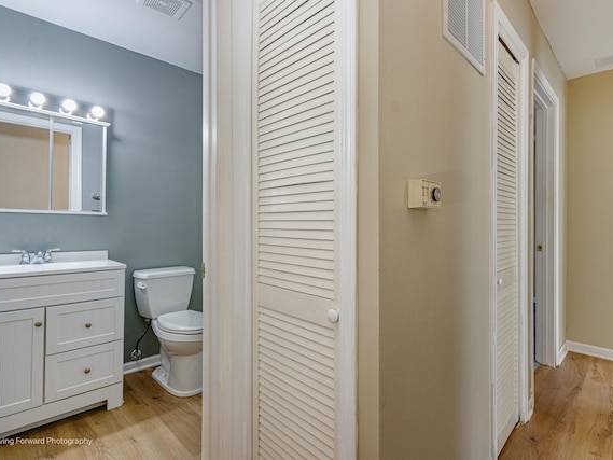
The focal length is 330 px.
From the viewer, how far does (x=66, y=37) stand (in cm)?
231

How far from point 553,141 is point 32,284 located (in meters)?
3.68

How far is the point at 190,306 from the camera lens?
287cm

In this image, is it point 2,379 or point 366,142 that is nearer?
point 366,142

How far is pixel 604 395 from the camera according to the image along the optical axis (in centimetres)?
216

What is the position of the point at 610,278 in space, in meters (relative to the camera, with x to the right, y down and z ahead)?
(2.58, 0.41, 2.70)

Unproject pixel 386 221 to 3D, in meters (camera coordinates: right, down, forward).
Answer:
(0.21, -0.02, 0.84)

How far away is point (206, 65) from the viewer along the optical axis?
4.19 ft

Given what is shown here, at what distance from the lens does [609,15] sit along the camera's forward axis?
202 cm

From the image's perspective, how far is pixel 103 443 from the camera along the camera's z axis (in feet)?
5.71

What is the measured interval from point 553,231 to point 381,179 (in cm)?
251

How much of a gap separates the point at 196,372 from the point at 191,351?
0.20 m

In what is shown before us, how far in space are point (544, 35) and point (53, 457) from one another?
3.88 meters

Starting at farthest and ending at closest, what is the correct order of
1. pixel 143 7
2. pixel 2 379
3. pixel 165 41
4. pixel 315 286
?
pixel 165 41 → pixel 143 7 → pixel 2 379 → pixel 315 286

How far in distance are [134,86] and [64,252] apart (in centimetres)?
134

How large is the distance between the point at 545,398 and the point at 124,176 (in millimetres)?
3383

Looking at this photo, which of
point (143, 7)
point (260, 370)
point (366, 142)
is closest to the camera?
point (366, 142)

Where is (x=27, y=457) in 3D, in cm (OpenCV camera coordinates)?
(-137, 112, 165)

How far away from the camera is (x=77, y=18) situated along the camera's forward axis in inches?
86.9

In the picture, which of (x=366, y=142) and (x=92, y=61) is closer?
(x=366, y=142)

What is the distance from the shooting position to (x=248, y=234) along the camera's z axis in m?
1.27

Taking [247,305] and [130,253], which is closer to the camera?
[247,305]

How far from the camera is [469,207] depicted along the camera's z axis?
1.27m
